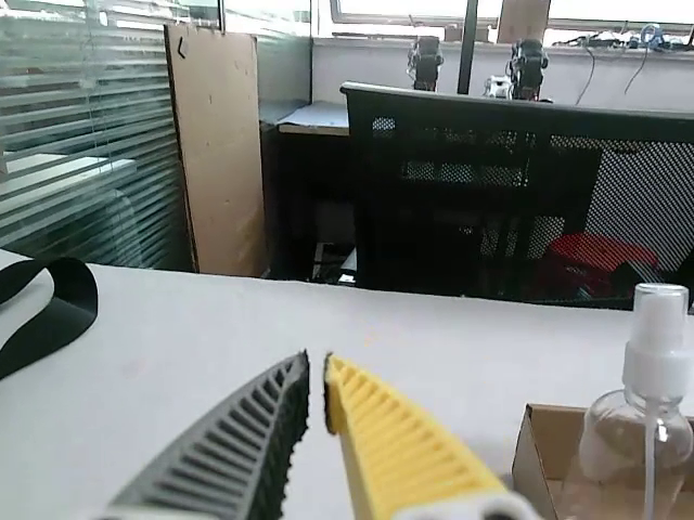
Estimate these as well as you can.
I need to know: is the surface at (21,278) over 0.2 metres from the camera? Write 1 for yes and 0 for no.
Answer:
1
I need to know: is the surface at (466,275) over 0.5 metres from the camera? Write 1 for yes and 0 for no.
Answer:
1
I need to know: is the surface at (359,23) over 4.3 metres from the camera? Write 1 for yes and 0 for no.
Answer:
0
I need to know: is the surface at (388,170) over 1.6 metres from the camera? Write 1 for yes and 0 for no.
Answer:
0
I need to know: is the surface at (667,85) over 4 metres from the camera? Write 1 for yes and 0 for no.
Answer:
0
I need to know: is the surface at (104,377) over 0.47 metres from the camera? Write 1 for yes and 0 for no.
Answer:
0
